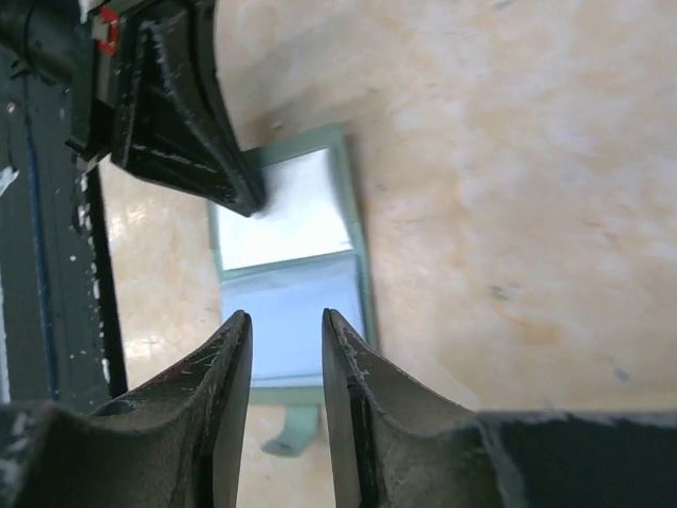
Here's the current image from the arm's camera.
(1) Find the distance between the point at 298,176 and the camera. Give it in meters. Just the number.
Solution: 0.269
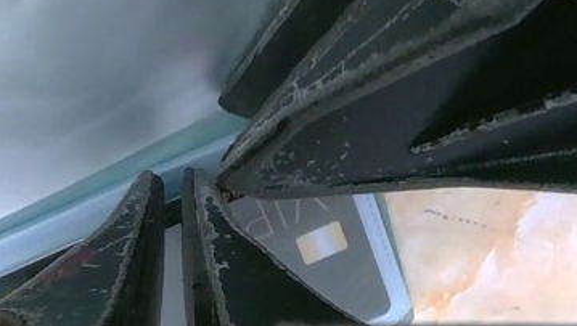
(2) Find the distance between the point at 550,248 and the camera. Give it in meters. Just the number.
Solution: 0.214
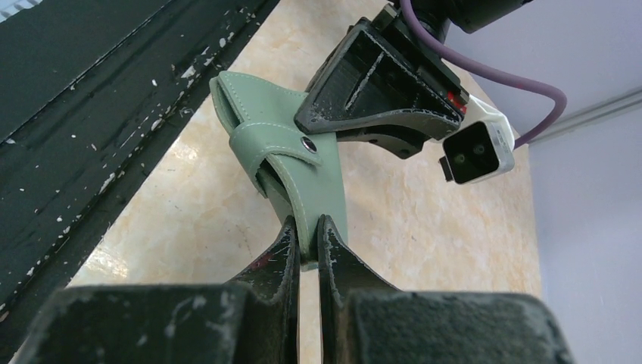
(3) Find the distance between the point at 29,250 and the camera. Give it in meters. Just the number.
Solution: 0.199
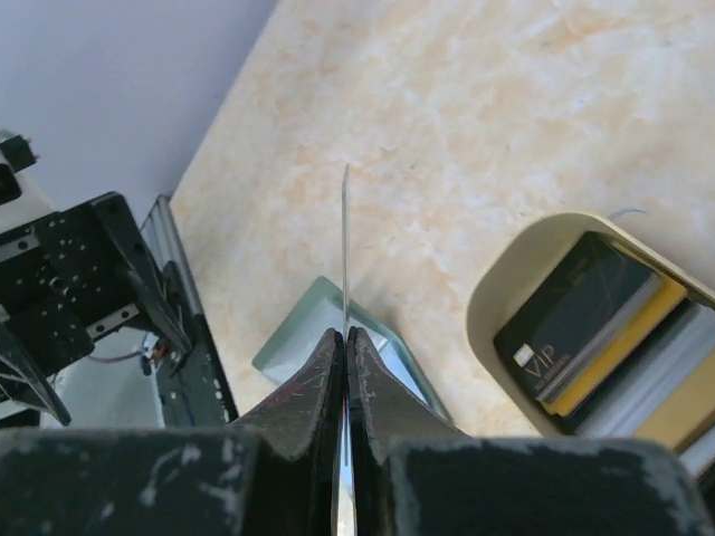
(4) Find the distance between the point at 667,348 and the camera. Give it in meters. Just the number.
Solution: 0.219
